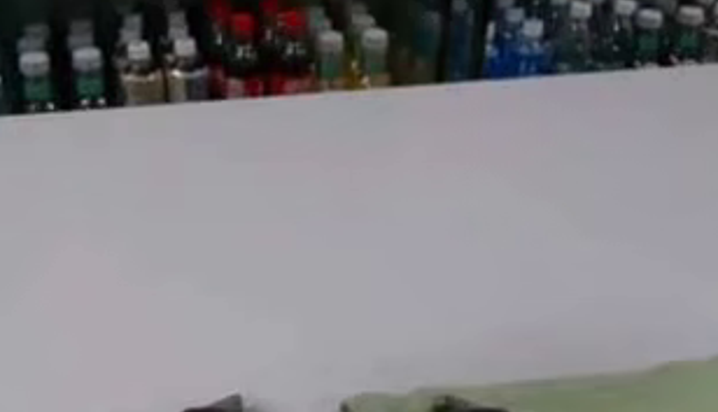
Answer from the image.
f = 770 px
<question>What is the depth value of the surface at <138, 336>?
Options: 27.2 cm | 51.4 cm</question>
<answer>27.2 cm</answer>
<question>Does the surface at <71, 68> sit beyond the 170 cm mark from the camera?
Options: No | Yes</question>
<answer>No</answer>
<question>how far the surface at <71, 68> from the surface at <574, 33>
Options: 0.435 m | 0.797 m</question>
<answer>0.797 m</answer>
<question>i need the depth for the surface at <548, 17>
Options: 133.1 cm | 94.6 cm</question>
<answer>133.1 cm</answer>
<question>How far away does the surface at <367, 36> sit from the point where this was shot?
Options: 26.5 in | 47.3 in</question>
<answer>47.3 in</answer>
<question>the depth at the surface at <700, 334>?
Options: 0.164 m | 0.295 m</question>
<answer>0.295 m</answer>
